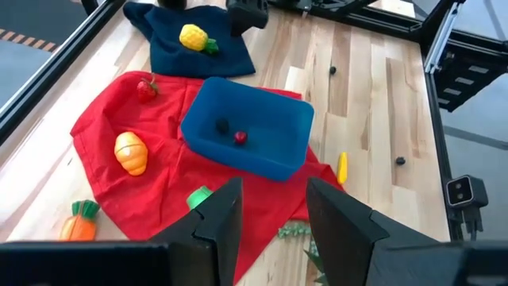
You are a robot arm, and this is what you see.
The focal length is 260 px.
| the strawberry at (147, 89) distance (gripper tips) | 414 millimeters |
